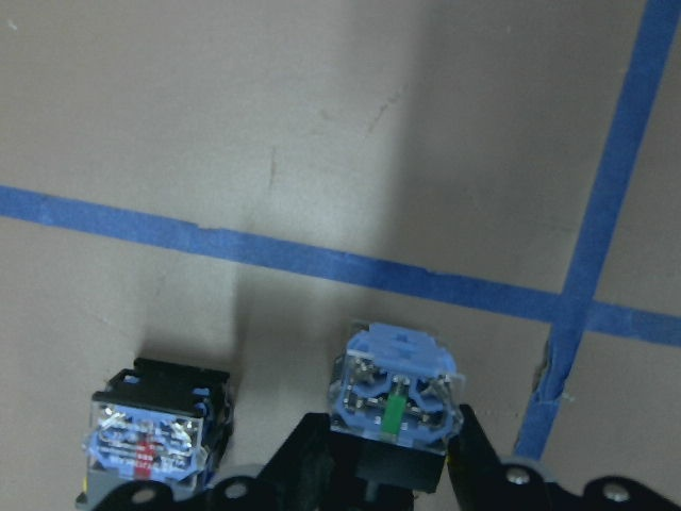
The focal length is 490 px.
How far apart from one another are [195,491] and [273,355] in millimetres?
47

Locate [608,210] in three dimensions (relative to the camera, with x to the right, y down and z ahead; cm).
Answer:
(8.0, -1.4, 14.8)

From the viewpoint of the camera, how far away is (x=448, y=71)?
141 millimetres

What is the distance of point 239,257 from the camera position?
0.517 ft

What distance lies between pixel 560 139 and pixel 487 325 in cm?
6.0

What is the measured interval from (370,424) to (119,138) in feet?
0.37

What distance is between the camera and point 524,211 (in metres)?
0.15

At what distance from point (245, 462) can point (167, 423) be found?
4.5cm

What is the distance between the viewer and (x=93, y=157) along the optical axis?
0.499 feet

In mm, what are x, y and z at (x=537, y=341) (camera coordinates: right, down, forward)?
(63, 27, 159)

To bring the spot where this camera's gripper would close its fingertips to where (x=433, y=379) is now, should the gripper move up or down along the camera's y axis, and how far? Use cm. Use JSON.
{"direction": "up", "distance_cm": 2.5}

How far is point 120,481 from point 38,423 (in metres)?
0.05

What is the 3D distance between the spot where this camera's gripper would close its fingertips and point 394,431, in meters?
0.03

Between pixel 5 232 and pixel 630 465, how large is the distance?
0.22m

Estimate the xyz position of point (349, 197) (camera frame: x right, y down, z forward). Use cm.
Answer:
(0.2, -1.8, 15.1)

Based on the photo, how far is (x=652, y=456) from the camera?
16.7cm

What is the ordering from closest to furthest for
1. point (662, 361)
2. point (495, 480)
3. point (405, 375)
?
point (495, 480) → point (405, 375) → point (662, 361)

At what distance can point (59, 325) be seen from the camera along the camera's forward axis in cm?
16.7

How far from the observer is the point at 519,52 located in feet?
0.46

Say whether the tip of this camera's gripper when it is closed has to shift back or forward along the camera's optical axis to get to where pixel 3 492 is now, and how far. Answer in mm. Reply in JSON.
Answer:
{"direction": "forward", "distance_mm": 24}

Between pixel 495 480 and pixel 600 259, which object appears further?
pixel 600 259

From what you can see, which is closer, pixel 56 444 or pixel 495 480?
pixel 495 480

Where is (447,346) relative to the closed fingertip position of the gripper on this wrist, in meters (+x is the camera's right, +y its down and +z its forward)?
(0.022, -0.028, 0.001)

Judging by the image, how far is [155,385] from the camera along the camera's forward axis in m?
0.15

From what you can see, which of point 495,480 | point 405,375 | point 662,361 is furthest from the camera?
point 662,361

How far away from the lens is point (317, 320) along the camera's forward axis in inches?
6.36

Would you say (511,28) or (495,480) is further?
(511,28)
